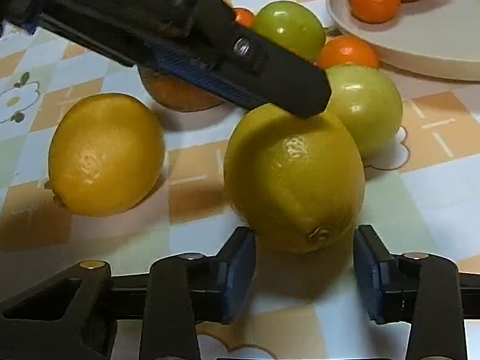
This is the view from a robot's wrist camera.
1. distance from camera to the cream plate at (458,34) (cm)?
Around 30.5 cm.
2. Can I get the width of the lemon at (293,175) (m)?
Around 0.048 m.
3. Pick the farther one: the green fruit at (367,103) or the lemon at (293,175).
The green fruit.
